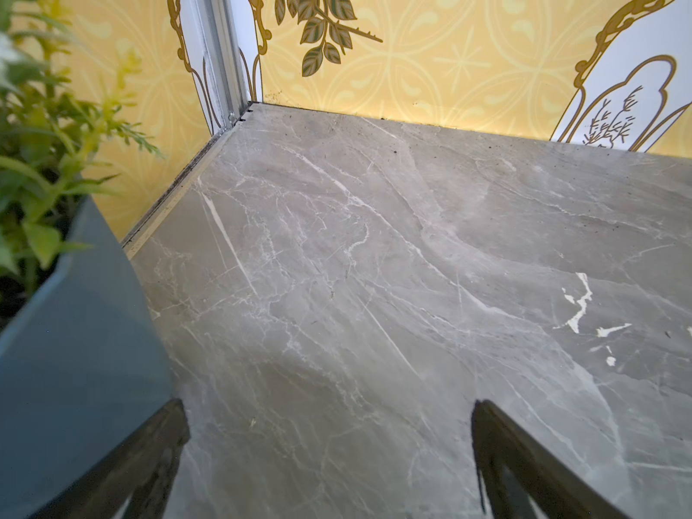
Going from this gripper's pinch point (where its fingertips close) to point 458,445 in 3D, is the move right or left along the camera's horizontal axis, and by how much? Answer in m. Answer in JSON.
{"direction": "right", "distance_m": 0.069}

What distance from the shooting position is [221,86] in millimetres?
407

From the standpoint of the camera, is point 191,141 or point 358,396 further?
point 191,141

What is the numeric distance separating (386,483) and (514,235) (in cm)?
22.1

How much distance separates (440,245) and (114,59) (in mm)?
343

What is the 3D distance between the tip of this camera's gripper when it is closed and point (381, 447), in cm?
8.6

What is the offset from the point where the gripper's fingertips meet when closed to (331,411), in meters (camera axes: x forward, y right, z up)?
(0.075, -0.002, -0.034)

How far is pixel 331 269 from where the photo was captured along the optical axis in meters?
0.234

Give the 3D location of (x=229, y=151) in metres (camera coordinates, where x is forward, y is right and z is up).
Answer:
(0.327, -0.137, 0.119)

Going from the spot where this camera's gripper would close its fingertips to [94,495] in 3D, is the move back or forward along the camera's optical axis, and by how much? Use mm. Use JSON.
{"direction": "back", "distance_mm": 39}

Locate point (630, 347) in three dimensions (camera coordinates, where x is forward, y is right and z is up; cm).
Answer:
(21.6, 19.4, -5.6)

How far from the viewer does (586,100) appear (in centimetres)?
37.7

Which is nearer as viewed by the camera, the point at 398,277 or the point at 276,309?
the point at 276,309

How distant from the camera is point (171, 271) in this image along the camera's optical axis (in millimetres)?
218

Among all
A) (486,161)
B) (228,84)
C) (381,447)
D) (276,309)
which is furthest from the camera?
(228,84)

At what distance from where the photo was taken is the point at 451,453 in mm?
165

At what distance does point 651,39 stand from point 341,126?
0.340m

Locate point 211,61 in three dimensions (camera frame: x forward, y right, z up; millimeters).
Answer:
(383, -187, 258)

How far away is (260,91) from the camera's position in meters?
0.442

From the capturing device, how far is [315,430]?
0.537ft

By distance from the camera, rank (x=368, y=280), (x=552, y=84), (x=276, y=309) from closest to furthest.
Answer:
(x=276, y=309), (x=368, y=280), (x=552, y=84)

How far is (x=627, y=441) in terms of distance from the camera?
0.584ft

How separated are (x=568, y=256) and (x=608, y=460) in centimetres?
14.8

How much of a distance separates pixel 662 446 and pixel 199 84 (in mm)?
530

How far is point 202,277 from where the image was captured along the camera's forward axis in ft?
0.715

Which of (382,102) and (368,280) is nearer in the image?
(368,280)

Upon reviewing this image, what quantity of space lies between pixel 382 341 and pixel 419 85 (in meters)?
0.346
